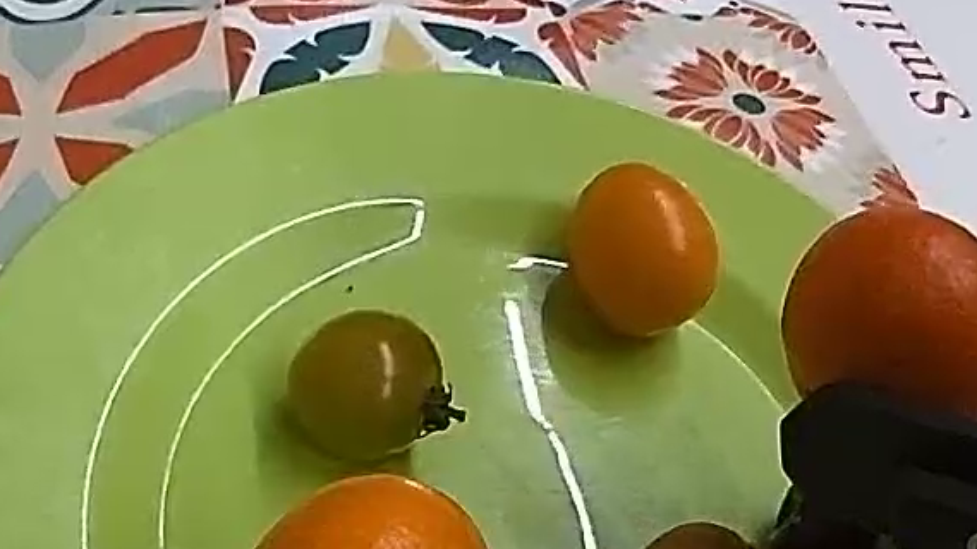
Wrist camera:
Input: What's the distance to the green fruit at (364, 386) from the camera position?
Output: 18.5 centimeters
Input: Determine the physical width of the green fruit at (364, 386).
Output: 2.8 centimeters
